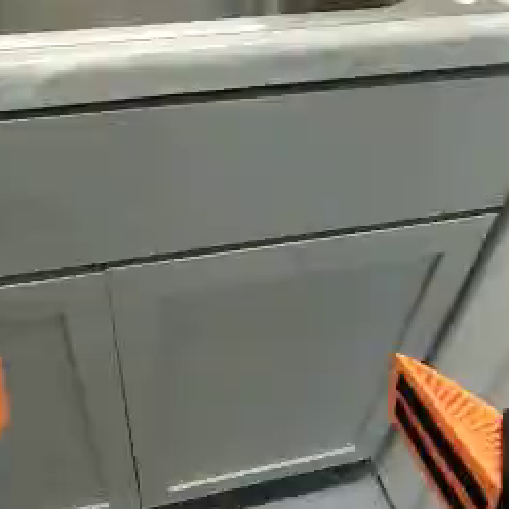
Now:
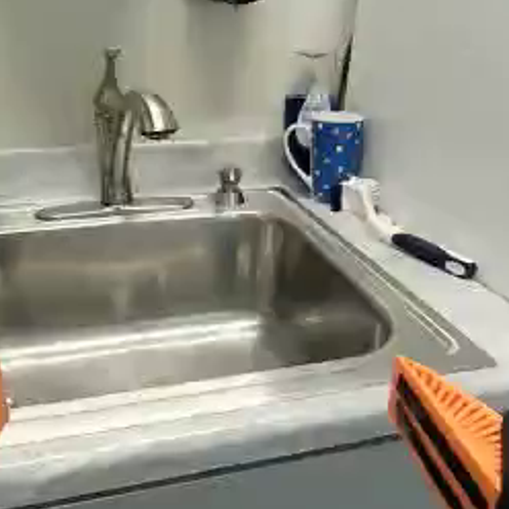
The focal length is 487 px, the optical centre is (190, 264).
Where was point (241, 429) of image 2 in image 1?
[242, 47]
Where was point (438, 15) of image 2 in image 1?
out of view
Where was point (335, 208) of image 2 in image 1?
out of view
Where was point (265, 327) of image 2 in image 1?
hidden
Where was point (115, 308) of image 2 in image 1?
hidden
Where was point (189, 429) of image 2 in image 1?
[189, 45]
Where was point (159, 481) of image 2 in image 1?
[159, 100]
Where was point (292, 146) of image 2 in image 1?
out of view
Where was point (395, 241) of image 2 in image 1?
out of view
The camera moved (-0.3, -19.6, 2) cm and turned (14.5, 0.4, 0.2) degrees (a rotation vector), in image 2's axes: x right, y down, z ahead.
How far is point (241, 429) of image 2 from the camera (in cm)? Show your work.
Match in image 1: (242, 47)
Lens distortion: small
Without the rotation = (242, 47) rotated by (-14.5, -0.4, -0.2) degrees = (234, 182)
Shift in y = 182 − 429 = -247 px
Pixels from centre = 182 − 264 = -82 px
Depth = (focal length × move down − pixels from centre × move ahead) ÷ shift = (487 × (-19.6) − (-82) × 2) ÷ (-247) = (-9545.2 − (-164)) ÷ (-247) = -9381.2 ÷ (-247) = 38.0 cm
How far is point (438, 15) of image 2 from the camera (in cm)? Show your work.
Match in image 1: out of view, so can't triangulate
Depth ≈ 59.5 cm
